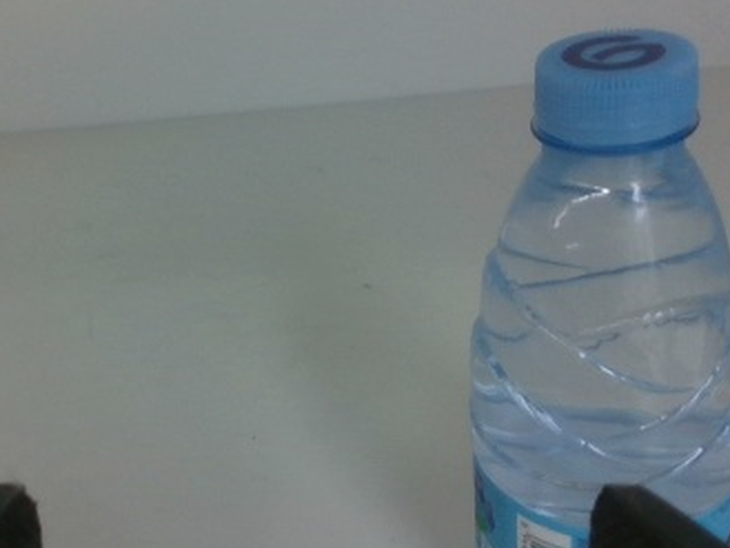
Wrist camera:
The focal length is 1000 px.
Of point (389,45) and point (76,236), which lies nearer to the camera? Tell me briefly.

The closer one is point (76,236).

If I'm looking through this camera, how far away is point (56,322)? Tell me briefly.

I'd say 43.9 cm.

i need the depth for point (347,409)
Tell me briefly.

Around 37.5 cm.

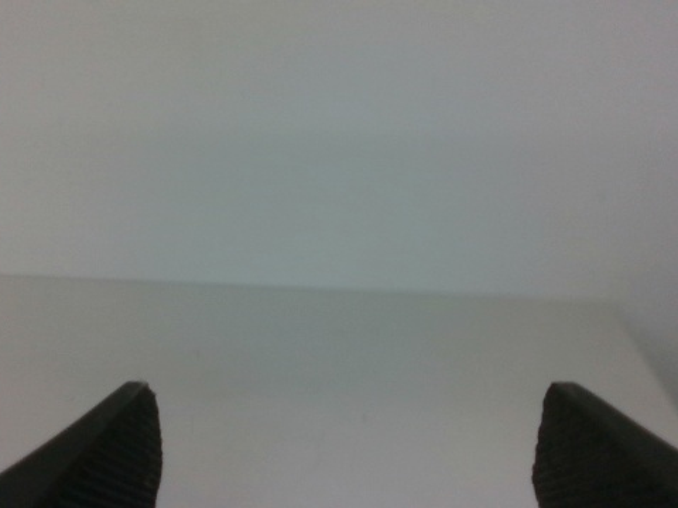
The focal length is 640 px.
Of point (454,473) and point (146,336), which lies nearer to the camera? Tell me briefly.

The closer one is point (454,473).

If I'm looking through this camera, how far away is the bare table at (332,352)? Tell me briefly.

I'd say 54.9 cm.

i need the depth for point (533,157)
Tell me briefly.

Around 61.1 cm.

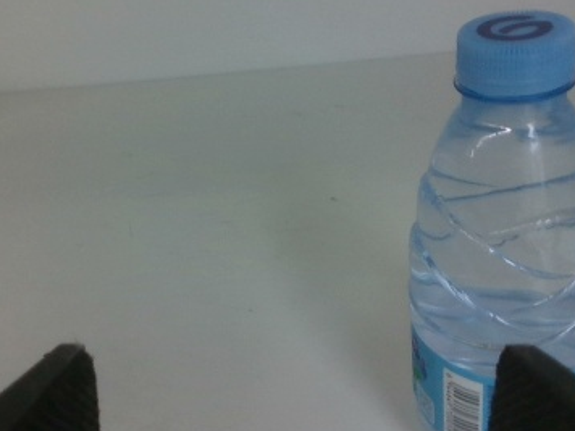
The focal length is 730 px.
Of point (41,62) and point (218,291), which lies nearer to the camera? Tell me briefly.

The closer one is point (218,291).

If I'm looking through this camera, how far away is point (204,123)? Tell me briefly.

I'd say 55.0 cm.

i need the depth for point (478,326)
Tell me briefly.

Around 22.2 cm.

